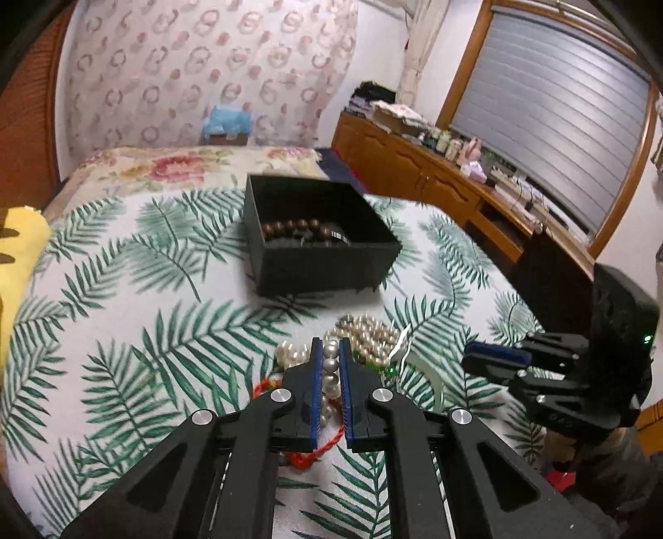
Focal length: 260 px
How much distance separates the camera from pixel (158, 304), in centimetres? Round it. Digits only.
17
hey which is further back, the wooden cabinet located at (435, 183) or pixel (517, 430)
wooden cabinet located at (435, 183)
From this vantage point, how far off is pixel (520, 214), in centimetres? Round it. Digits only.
113
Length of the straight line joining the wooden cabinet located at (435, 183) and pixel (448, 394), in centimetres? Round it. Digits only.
145
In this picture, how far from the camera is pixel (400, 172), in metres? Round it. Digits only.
1.57
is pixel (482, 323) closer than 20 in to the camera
Yes.
